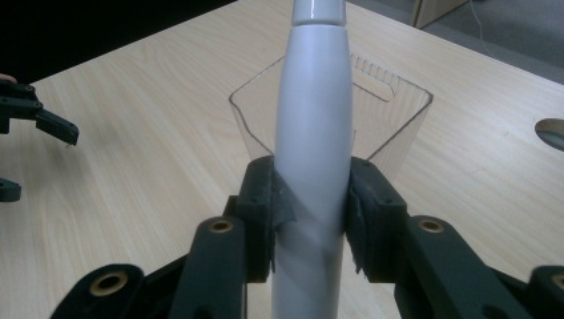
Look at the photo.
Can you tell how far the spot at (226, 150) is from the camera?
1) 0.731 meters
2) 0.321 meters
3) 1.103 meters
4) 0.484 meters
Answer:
2) 0.321 meters
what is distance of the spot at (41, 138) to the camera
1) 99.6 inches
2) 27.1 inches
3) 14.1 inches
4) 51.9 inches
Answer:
3) 14.1 inches
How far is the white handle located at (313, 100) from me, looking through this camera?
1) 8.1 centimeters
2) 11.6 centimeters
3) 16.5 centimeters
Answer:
1) 8.1 centimeters
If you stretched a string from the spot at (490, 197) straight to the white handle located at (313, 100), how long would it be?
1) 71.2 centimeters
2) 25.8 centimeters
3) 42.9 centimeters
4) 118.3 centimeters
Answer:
2) 25.8 centimeters
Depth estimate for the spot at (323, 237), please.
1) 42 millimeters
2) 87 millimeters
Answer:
2) 87 millimeters
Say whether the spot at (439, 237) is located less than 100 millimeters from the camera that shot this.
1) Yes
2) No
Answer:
1) Yes
